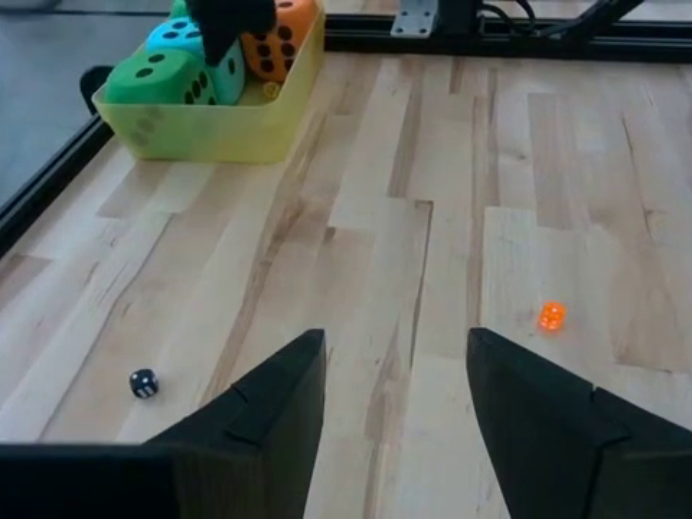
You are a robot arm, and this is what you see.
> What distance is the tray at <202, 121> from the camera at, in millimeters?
435
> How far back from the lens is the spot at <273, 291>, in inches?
14.2
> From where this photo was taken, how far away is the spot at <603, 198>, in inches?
15.8
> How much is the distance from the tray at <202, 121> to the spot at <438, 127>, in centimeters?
23.6
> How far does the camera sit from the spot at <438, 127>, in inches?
19.2
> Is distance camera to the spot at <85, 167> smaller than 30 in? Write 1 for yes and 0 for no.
1
